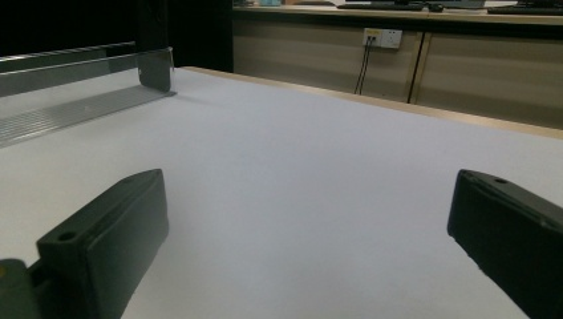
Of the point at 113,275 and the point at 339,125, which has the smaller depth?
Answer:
The point at 113,275.
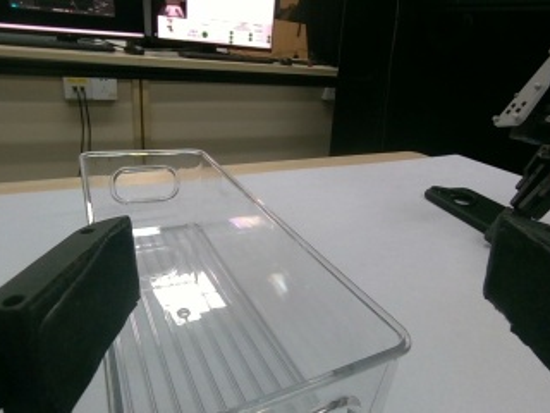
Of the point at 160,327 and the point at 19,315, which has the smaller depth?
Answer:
The point at 19,315.
